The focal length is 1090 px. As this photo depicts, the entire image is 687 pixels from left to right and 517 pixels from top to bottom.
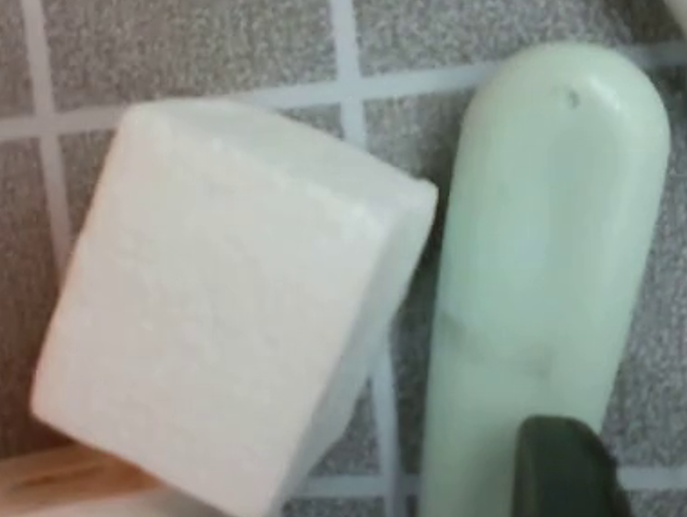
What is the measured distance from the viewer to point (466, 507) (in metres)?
0.133

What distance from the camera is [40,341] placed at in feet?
0.497

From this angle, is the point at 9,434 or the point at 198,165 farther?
the point at 9,434

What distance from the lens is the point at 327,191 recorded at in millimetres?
106

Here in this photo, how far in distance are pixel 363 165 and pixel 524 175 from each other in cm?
1.9

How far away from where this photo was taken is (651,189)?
127 mm

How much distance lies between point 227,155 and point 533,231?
0.130ft

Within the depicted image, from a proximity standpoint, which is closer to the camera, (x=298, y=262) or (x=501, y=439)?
(x=298, y=262)

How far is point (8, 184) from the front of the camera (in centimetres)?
15.0

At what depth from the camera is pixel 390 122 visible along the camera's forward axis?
0.141 meters

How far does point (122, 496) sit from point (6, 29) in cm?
7.0

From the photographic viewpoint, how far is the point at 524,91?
0.127 m

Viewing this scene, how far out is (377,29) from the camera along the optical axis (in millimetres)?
140

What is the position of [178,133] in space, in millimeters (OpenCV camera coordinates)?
(-16, -12, 107)

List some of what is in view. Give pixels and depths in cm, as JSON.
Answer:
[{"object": "pale mint-green spoon", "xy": [530, 302], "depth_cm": 12.8}]

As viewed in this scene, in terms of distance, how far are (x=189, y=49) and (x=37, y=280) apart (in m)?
0.039

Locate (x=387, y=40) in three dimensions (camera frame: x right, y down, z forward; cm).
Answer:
(0.6, -2.8, 13.9)
